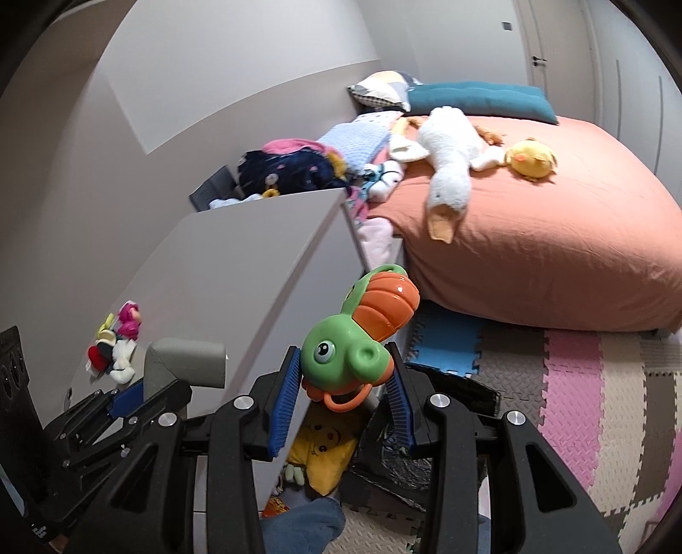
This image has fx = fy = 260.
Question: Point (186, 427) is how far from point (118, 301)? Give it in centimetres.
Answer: Around 61.6 centimetres

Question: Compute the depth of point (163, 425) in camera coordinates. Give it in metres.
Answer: Around 0.061 metres

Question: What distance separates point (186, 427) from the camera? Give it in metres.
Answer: Around 0.066 metres

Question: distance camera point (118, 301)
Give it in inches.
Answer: Around 17.7 inches

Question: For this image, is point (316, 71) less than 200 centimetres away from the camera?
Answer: Yes

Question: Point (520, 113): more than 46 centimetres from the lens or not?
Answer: Yes

